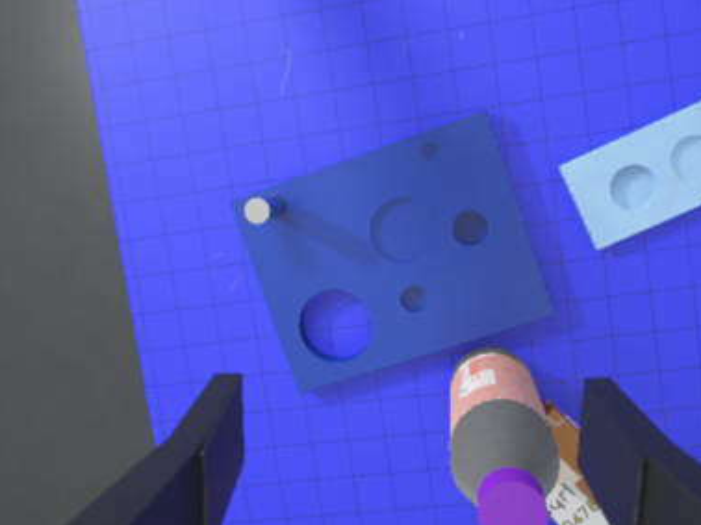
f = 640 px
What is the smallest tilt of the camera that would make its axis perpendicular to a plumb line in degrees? 77
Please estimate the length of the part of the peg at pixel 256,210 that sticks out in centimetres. 4.0
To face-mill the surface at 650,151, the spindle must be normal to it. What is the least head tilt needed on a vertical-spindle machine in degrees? 0
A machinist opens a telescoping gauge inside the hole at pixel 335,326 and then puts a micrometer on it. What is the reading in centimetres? 5.0
